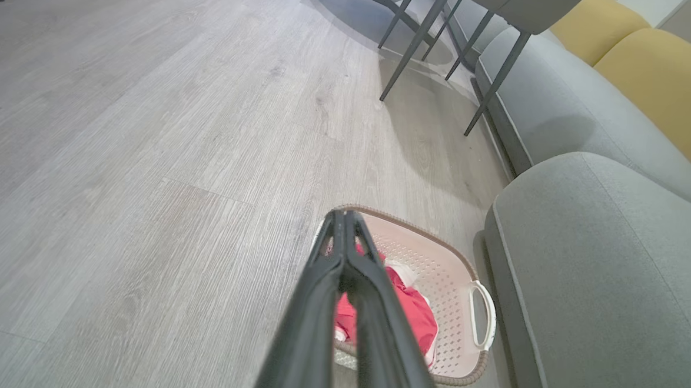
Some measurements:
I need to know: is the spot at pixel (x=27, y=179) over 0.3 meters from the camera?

Yes.

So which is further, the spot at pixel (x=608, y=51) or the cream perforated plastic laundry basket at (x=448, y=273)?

Farther: the spot at pixel (x=608, y=51)

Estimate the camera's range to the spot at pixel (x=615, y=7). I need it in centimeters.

151 centimeters, roughly.

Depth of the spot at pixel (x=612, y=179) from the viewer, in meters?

It's about 0.53 meters away.

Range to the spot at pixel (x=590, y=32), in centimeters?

Around 155 centimeters.

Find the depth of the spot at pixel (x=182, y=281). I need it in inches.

Maybe 18 inches.

